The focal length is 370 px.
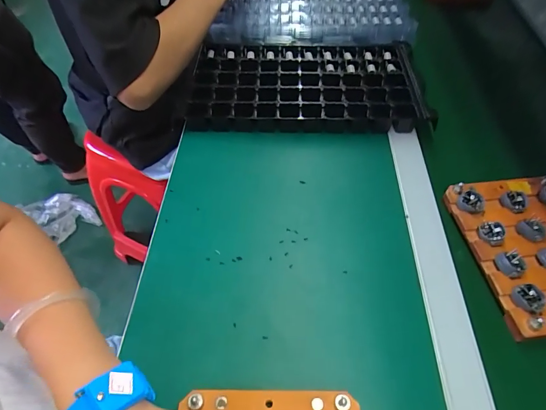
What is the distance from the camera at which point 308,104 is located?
0.529m

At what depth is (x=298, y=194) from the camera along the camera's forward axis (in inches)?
18.03

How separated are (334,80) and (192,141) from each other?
0.235 m

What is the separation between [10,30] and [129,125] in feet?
1.465

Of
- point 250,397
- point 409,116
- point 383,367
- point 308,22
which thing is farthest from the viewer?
point 308,22

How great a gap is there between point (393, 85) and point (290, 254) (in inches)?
12.34

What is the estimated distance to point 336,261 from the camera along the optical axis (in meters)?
0.406

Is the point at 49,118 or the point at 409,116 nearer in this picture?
the point at 409,116

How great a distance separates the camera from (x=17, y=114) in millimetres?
1038

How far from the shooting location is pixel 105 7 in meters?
0.421

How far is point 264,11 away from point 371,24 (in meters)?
0.194

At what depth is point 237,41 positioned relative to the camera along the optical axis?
609 millimetres

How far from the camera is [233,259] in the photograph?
1.337 ft

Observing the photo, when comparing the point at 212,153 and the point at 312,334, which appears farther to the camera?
the point at 212,153

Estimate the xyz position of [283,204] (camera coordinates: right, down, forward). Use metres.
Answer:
(0.013, -0.001, 0.450)

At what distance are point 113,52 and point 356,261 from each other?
0.370 m

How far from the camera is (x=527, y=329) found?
13.85 inches

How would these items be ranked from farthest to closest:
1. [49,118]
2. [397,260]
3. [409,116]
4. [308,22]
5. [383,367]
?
[49,118] → [308,22] → [409,116] → [397,260] → [383,367]

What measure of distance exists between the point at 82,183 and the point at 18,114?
332 mm

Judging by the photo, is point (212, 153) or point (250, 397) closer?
point (250, 397)

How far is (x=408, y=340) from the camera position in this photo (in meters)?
0.361

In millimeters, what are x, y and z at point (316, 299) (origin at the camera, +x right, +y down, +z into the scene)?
(45, 99, 384)

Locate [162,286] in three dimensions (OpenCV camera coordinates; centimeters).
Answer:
(-11.7, 8.6, 39.1)
